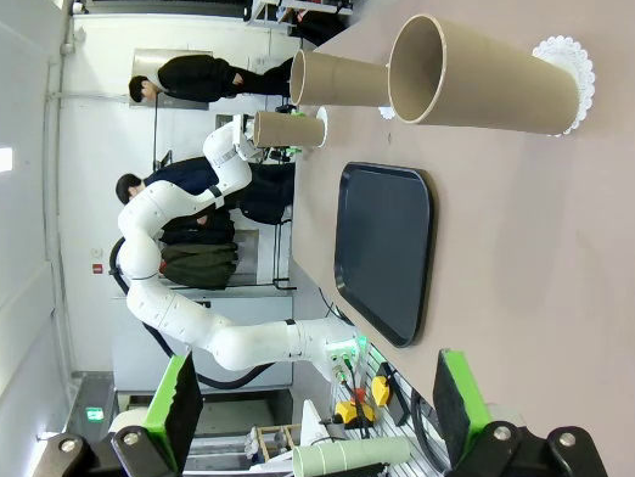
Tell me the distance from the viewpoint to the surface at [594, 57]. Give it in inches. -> 12.0
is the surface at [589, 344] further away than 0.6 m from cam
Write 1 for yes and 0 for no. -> 0
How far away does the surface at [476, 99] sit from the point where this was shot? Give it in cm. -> 29.2
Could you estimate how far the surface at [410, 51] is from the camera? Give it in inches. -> 13.4
